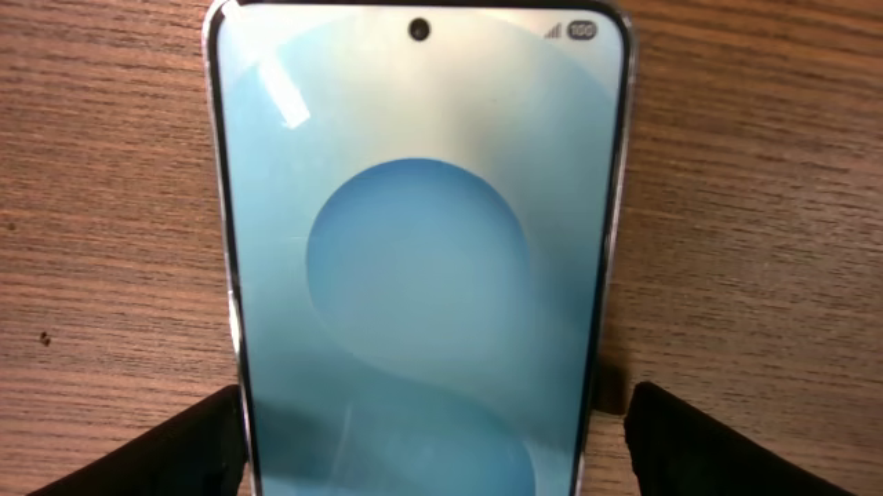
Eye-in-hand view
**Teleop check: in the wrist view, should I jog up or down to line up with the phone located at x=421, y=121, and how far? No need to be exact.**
6 centimeters up

